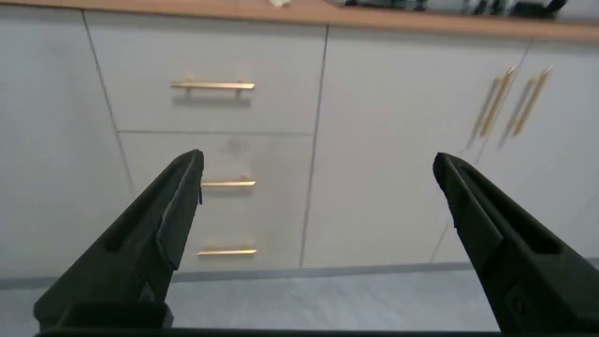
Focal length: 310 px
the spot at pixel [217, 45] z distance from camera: 563 mm.
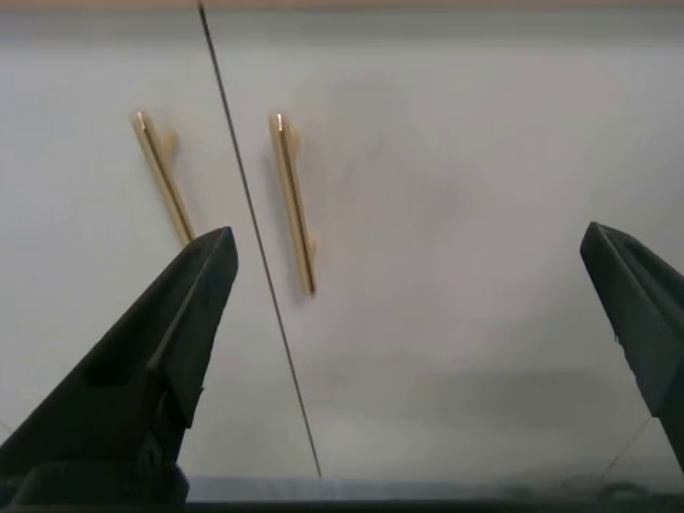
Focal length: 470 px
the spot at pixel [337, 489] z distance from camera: 749 mm.
